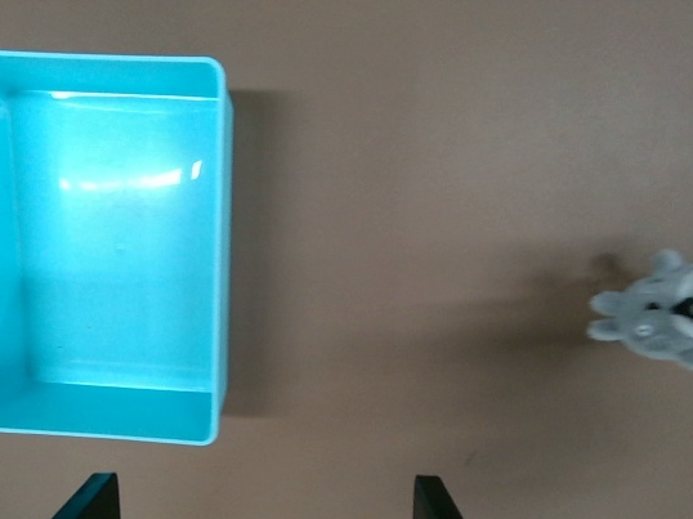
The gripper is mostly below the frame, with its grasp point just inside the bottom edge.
Q: how far to strafe and how far to raise or lower to aim at the light blue container at (80, 168)
Tell me briefly.
A: Shift it 207 mm left and 179 mm up.
Q: Does the grey plush toy at (658, 316) appear on the right-hand side relative to the gripper? Answer yes or no.
A: Yes
Q: how far forward must the claw go to be level with the light blue container at (80, 168)
Tell me briefly.
A: Roughly 348 mm.
Q: would 100 mm of forward travel leave the gripper short of the grey plush toy at (658, 316)
Answer yes or no.
A: Yes
